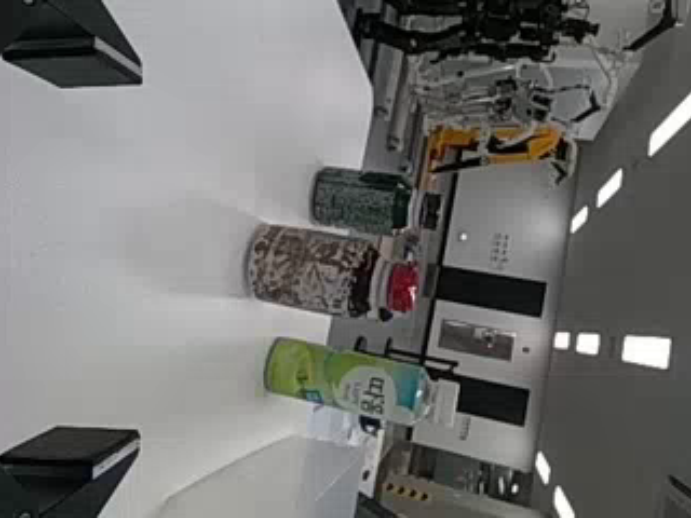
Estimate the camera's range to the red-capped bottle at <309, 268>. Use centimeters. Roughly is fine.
about 36 cm
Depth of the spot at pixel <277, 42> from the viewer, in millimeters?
about 376 mm
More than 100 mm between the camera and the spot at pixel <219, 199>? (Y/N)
Y
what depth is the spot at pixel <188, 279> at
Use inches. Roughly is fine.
about 12 in
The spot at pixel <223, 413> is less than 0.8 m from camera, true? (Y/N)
Y
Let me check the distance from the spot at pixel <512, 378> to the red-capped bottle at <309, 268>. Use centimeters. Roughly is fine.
about 971 cm
